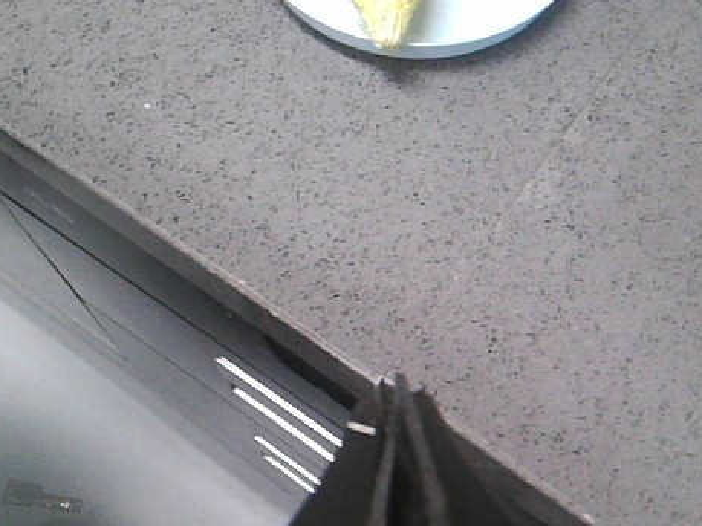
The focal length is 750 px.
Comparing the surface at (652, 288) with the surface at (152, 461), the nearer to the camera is the surface at (652, 288).
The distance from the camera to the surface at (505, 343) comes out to 32.2 cm.
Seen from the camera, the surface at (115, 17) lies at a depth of 40.7 cm.
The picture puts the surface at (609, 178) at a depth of 36.1 cm.
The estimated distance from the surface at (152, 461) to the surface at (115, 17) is 88.1 cm.
